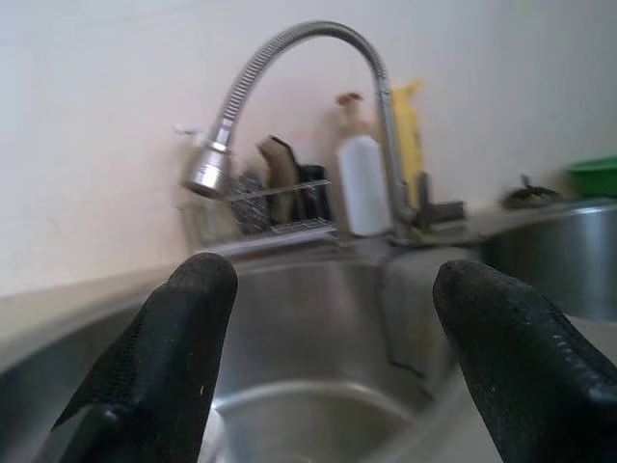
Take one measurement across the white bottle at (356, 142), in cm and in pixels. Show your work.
True size ~ 19.1 cm
Opposite edges: (349, 92), (371, 235)
Size in pixels = sqrt((371 - 349)**2 + (235 - 92)**2) = 145 px
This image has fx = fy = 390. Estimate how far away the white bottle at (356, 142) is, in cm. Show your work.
Distance from the camera = focal length * true size / size in pixels = 390 * 19.1 / 145 = 51.4 cm
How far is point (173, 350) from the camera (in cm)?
6.2
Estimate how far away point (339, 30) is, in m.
0.407
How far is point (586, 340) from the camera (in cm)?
6.4
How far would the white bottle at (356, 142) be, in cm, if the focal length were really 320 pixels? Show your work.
Distance from the camera = focal length * true size / size in pixels = 320 * 19.1 / 145 = 42.2 cm
